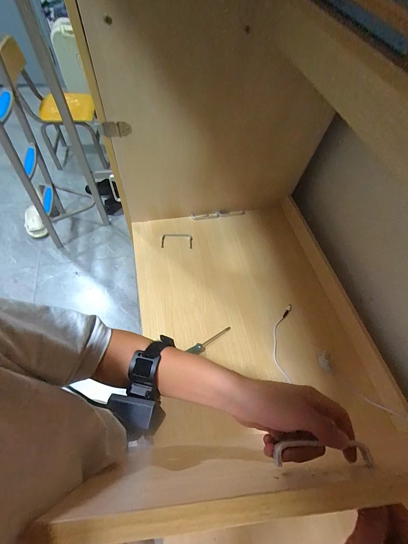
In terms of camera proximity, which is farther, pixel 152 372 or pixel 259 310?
pixel 259 310

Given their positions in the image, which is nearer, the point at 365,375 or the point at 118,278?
the point at 365,375

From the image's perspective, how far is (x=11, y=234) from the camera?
1.637 metres

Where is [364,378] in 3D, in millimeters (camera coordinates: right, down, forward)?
(418, 277, 618)

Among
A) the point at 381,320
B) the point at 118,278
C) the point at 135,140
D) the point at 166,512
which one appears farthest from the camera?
the point at 118,278

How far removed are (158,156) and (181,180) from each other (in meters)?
0.111

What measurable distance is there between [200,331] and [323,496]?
1.590ft

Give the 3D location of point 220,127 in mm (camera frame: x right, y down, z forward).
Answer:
(41, -347, 570)

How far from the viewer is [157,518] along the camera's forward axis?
181 millimetres

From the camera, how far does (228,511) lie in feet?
0.609

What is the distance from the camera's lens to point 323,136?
69.5cm

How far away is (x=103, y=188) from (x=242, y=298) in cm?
134.8

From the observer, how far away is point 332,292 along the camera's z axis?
28.81 inches

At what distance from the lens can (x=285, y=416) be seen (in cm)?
23.9

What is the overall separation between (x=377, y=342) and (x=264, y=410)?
612 millimetres

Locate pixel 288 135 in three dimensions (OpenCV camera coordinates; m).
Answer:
(0.237, -0.385, 0.666)

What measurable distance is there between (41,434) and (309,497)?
239 millimetres

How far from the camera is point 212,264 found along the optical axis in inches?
30.45

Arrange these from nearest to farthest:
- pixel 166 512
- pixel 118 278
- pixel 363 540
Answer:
pixel 166 512, pixel 363 540, pixel 118 278

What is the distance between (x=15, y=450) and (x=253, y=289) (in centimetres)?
64.1

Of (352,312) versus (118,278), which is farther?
(118,278)

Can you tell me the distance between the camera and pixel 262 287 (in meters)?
0.750

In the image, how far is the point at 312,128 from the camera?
2.211 ft
